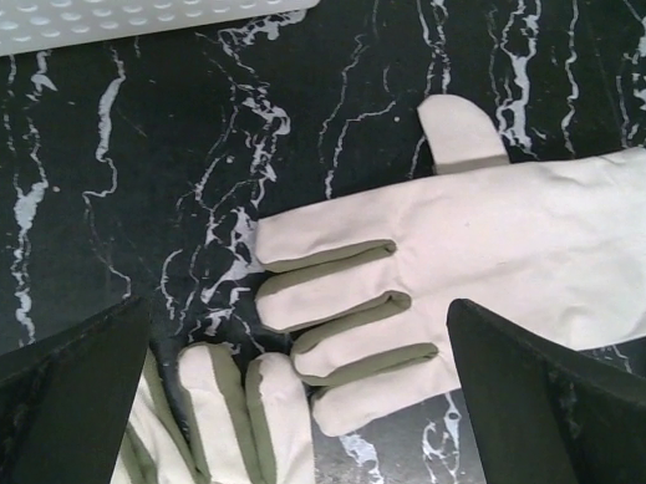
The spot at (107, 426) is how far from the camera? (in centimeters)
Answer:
11.6 cm
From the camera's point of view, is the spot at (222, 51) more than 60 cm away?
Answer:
no
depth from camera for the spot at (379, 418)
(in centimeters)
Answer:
30.2 cm
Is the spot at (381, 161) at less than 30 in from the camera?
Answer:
yes
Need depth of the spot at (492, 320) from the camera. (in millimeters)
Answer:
122 mm
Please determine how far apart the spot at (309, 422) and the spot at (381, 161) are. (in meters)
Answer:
0.163 m
